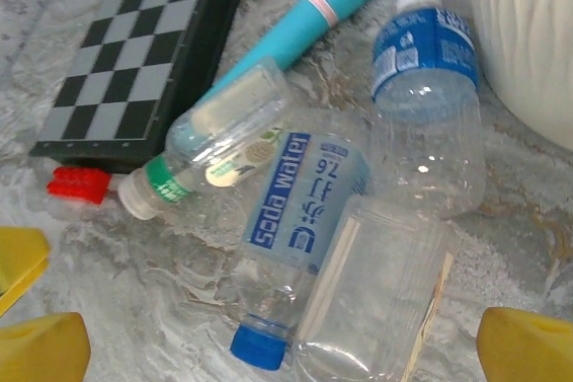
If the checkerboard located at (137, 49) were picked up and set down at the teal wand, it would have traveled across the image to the right.
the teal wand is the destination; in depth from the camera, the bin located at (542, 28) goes farther
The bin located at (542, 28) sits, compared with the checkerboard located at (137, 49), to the right in the photo.
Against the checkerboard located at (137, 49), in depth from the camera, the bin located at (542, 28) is closer.
